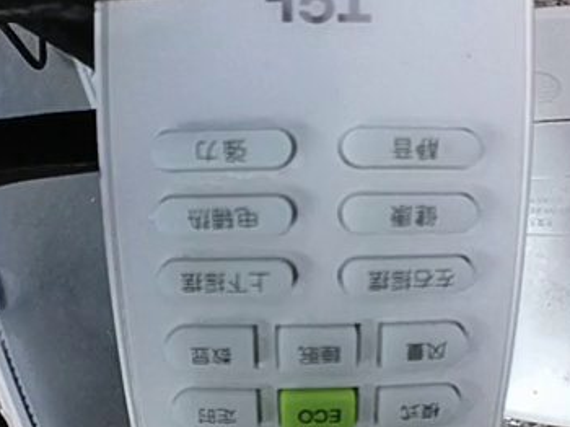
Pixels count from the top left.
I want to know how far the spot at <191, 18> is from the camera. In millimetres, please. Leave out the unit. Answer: 62
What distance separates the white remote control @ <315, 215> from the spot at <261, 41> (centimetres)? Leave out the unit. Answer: 2.1
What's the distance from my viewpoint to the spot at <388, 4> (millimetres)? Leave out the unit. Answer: 61
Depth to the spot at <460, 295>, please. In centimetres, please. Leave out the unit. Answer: 6.8
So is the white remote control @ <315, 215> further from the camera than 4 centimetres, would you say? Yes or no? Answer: yes
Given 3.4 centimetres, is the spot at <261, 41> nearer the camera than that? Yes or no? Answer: no
